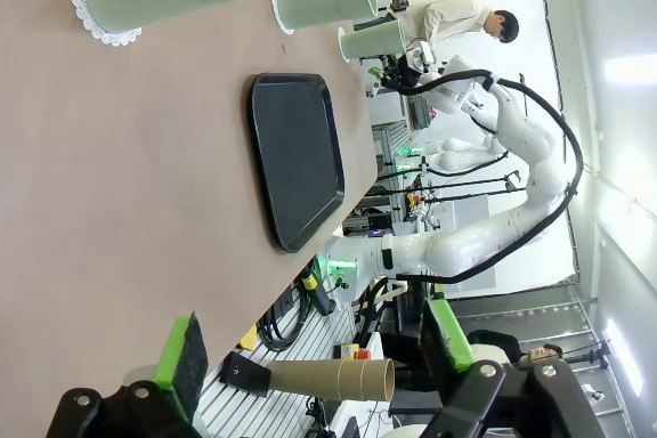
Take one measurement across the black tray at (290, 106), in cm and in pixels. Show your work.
Real size ~ 28.1 cm
Edge pixels: (283, 74), (312, 235)
Apparent size = sqrt((312 - 283)**2 + (235 - 74)**2) = 164 px
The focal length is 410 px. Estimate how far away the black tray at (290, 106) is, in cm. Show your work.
Distance = focal length * real size / apparent size = 410 * 28.1 / 164 = 70.2 cm
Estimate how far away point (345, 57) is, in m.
1.171
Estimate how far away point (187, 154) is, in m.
0.416
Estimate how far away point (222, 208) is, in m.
0.468
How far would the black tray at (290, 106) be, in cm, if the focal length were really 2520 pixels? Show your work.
Distance = focal length * real size / apparent size = 2520 * 28.1 / 164 = 431.8 cm
